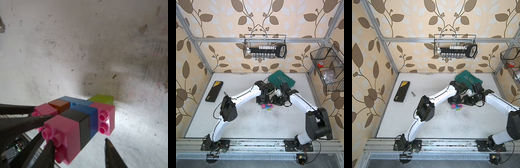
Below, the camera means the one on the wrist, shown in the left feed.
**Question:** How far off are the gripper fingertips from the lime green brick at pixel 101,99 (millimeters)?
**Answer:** 89 mm

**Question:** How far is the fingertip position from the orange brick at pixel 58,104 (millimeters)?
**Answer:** 79 mm

